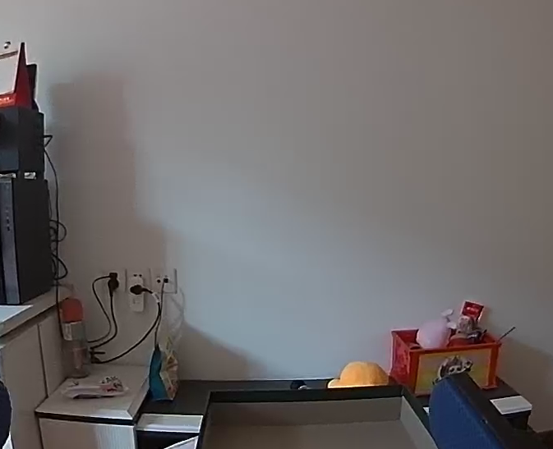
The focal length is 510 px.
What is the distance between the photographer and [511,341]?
1.727 metres

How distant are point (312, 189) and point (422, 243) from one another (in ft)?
1.395

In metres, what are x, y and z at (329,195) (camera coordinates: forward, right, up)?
(1.668, 0.174, 0.095)

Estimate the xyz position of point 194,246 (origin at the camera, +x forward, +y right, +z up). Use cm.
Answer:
(164.8, -26.9, -7.3)

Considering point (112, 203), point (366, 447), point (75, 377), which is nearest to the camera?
point (366, 447)

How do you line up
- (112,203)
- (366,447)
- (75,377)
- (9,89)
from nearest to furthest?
(366,447) → (9,89) → (75,377) → (112,203)

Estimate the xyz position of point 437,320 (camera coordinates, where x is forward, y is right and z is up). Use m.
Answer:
(1.570, 0.528, -0.307)

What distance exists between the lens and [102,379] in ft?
4.889

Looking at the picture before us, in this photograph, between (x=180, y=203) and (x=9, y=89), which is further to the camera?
(x=180, y=203)

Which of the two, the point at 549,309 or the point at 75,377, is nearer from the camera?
the point at 75,377

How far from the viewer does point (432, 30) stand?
1.674 metres

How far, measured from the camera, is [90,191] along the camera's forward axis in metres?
1.623

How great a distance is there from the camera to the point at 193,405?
1451 mm

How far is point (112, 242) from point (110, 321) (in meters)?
0.269

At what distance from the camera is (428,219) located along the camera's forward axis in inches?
66.54

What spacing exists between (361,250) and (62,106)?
3.736 ft

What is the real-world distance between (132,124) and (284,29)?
24.12 inches

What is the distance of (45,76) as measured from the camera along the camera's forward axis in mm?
1605

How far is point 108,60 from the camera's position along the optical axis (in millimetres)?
1616

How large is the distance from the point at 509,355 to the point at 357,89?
1.124 m

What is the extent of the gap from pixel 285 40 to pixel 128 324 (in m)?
1.101

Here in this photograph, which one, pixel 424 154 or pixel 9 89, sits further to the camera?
pixel 424 154

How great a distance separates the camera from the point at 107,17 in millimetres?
1612
